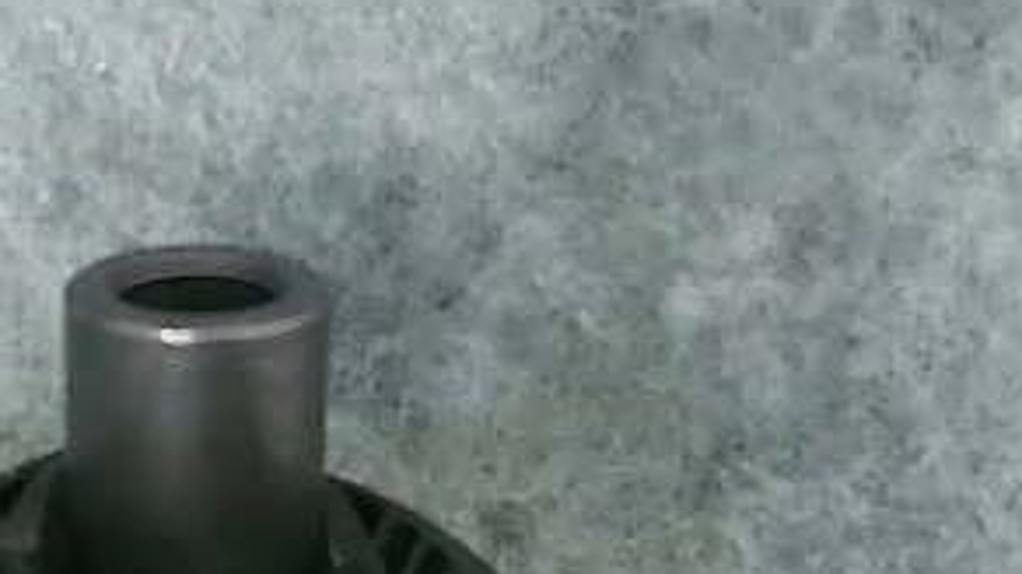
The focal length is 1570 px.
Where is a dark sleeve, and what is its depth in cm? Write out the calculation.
Pixel: (194, 435)
Edge pixels: (68, 514), (323, 514)
Apparent size = 323 - 68 = 255 px
Actual size ≈ 1.9 cm
Depth = focal length × actual size / apparent size = 1570 × 1.9 / 255 = 11.7 cm
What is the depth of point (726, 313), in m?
0.146
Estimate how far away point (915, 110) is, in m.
0.150
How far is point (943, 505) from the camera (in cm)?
14.9
